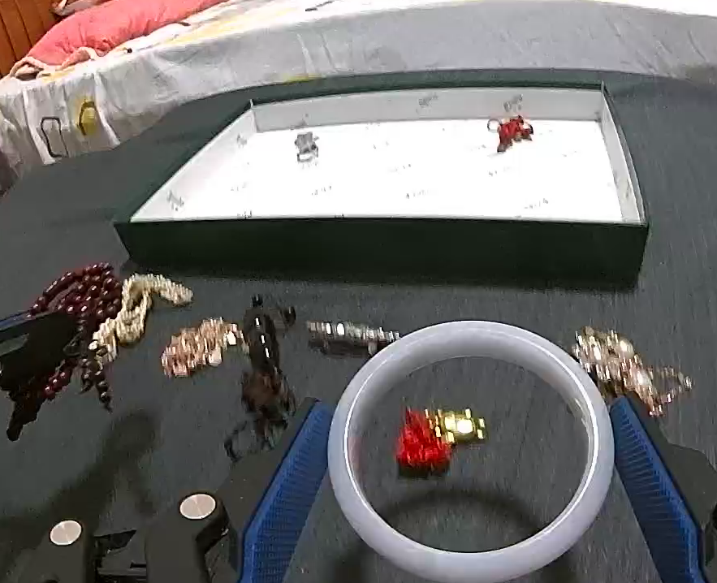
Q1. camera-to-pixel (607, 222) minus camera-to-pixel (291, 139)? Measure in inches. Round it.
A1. roughly -9 inches

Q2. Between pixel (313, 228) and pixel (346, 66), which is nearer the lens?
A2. pixel (313, 228)

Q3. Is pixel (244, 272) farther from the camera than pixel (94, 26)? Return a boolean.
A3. false

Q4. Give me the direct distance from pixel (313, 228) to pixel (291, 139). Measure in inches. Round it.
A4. roughly 8 inches

